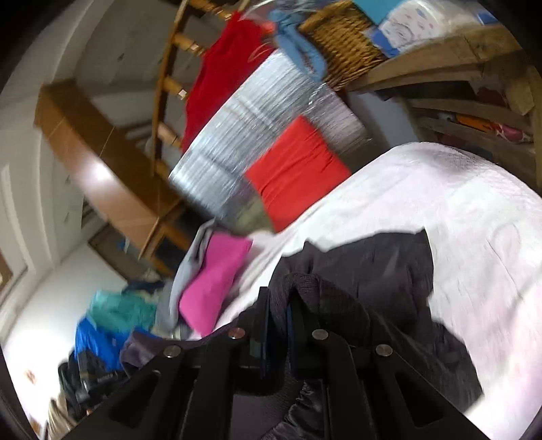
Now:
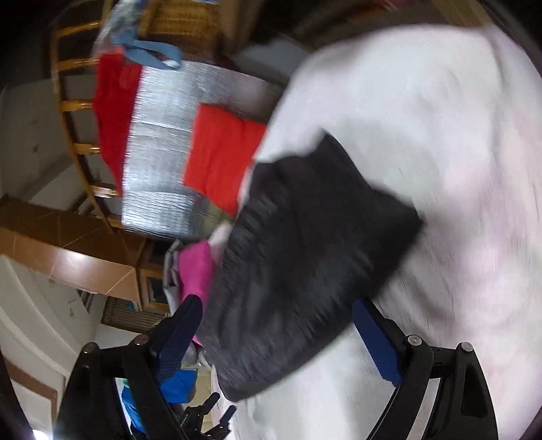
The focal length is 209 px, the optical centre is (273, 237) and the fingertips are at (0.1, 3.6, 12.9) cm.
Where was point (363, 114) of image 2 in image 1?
[451, 232]
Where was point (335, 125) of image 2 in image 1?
[425, 221]
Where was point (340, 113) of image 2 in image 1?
[433, 214]
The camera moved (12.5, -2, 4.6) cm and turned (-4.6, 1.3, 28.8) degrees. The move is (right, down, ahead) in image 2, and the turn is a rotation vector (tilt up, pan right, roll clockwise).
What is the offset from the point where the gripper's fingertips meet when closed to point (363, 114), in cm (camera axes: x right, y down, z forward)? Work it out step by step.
In image 1: (451, 232)
Lens distortion: too large to triangulate
Estimated depth ≈ 19.5 cm
Right of the camera ≈ 10.4 cm
Down from the camera ≈ -14.3 cm
From the fingertips = (right, down, depth) − fingertips = (10.4, -14.3, 19.5) − (0.1, 3.6, 12.9) = (10.3, -17.9, 6.6) cm
Is that point where the fingertips would close? no
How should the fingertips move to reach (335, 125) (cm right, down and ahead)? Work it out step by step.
In image 1: (425, 221)
Lens distortion: too large to triangulate
Estimated depth ≈ 24.4 cm
Right of the camera ≈ 8.3 cm
Down from the camera ≈ -15.2 cm
From the fingertips = (right, down, depth) − fingertips = (8.3, -15.2, 24.4) − (0.1, 3.6, 12.9) = (8.2, -18.8, 11.5) cm
Is that point where the fingertips would close? no
